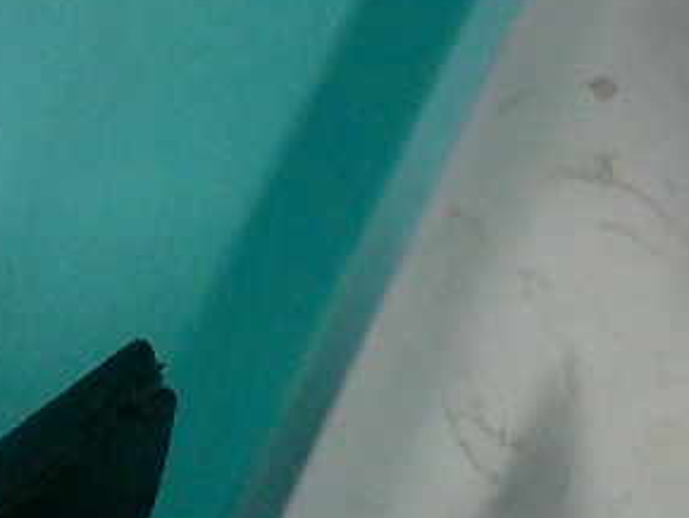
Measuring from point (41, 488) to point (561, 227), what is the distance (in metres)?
0.133

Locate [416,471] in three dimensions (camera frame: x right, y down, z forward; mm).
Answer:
(14, 40, 187)

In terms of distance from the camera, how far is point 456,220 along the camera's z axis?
0.636 ft

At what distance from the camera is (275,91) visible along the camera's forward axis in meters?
0.191

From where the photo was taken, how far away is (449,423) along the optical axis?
188 mm

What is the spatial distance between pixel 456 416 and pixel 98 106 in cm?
9.1

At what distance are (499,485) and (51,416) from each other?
4.49 inches

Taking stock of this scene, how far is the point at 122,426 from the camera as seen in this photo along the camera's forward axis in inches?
3.68

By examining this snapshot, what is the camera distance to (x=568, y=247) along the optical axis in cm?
19.3

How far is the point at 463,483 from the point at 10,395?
0.275 ft

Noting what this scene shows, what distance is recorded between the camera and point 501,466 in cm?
18.7

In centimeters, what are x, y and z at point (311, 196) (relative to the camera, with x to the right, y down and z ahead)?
(-0.6, -1.2, 18.8)

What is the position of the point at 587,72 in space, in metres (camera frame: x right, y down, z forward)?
(0.052, -0.040, 0.199)

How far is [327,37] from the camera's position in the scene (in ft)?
0.632

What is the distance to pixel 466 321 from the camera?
191 millimetres

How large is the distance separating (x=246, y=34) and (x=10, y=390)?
0.259 ft

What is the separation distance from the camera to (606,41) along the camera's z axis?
0.657 feet
